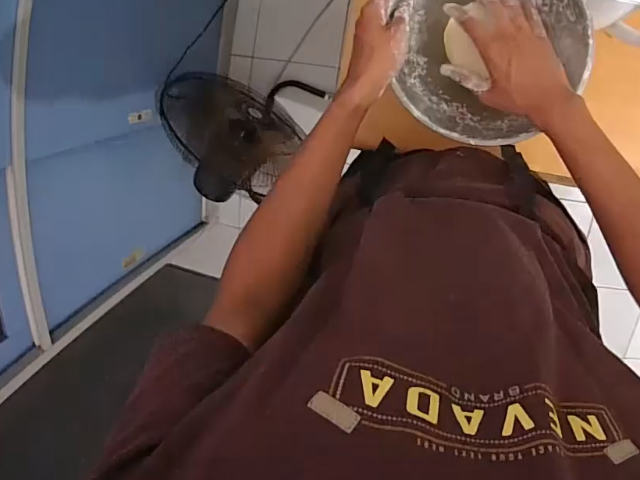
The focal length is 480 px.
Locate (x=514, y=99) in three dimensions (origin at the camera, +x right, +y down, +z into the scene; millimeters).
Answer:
(198, -143, 448)

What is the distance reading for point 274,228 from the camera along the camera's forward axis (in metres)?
0.442

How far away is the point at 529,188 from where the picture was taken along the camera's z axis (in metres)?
0.504

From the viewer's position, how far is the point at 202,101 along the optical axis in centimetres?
132.0

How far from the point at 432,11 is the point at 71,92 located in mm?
691

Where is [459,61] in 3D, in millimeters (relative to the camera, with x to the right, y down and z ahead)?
(162, -212, 526)

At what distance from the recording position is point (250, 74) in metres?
1.497

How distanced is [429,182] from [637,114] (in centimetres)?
44.4

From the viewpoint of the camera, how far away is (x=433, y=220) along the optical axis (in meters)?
0.396

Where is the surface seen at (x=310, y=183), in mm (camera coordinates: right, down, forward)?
(-9, -53, 453)

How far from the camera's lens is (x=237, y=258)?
440 millimetres

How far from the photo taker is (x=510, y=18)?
442 millimetres

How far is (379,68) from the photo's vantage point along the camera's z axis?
1.517 feet

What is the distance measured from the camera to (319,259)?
18.60 inches
